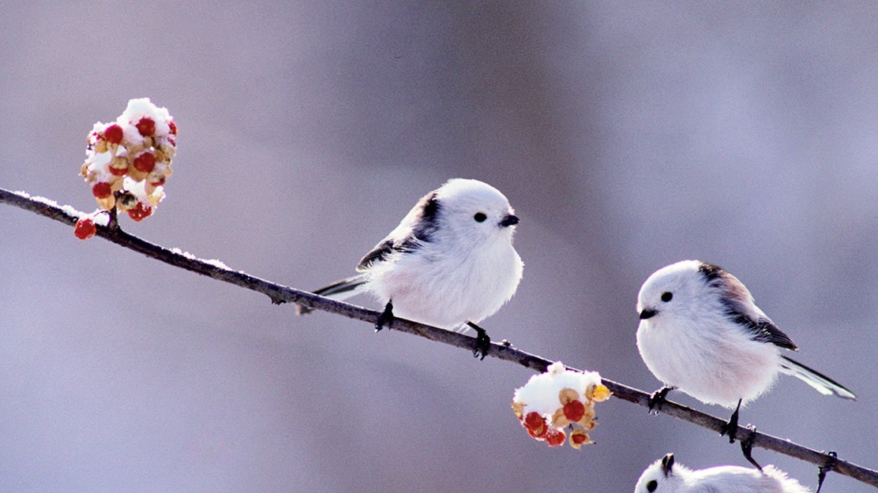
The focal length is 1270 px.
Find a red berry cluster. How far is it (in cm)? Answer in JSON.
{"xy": [130, 160], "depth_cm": 31.4}
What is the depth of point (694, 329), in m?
0.42
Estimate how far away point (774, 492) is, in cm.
40.8
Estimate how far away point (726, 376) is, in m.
0.42
